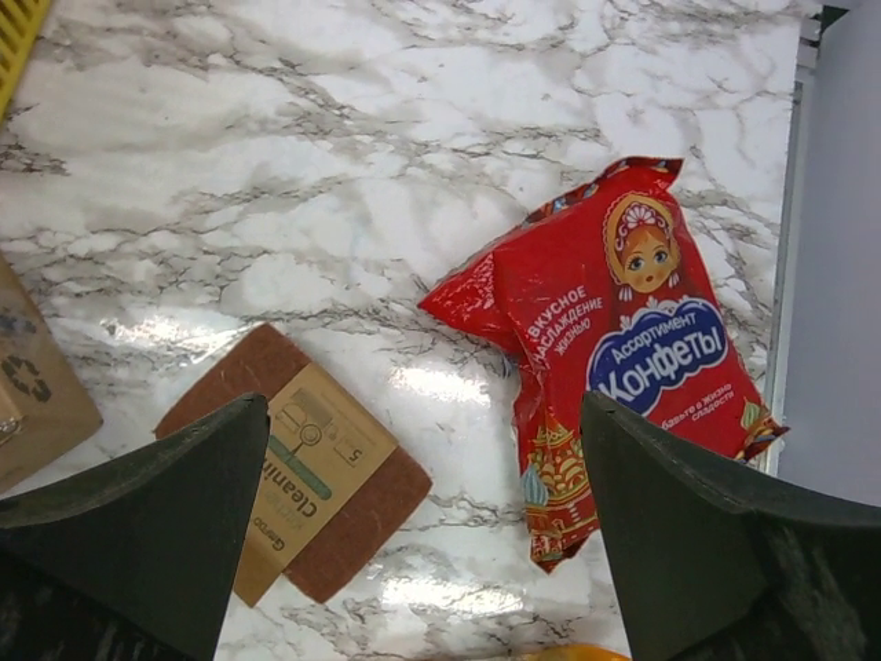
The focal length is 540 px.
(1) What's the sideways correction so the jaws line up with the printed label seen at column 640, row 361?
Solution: Right by 13.9 centimetres.
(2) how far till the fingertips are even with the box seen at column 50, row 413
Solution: Approximately 8.1 centimetres.
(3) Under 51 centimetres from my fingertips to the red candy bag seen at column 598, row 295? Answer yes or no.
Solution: Yes.
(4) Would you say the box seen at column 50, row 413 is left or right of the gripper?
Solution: Left.
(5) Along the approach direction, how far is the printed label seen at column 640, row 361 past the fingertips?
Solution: Approximately 13.7 centimetres.
